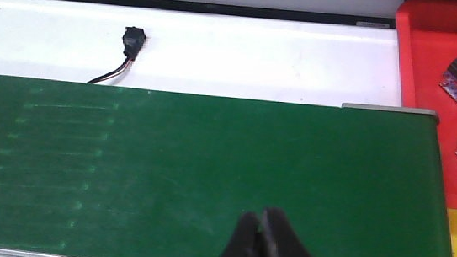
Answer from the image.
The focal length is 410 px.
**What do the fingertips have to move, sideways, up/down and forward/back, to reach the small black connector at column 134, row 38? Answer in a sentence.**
The fingertips need to go 14.5 centimetres to the left, 0.3 centimetres up and 37.8 centimetres forward.

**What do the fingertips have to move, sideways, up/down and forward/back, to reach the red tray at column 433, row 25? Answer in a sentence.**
The fingertips need to go 19.1 centimetres to the right, 1.6 centimetres up and 38.4 centimetres forward.

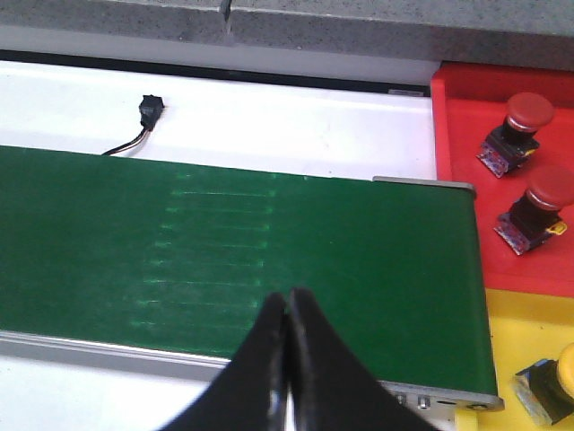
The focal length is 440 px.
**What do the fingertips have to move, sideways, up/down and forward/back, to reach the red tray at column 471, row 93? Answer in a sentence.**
The fingertips need to go 19.1 centimetres to the right, 1.6 centimetres up and 38.4 centimetres forward.

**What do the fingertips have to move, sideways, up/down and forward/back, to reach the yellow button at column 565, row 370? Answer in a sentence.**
The fingertips need to go 16.1 centimetres to the right, 11.1 centimetres down and 11.3 centimetres forward.

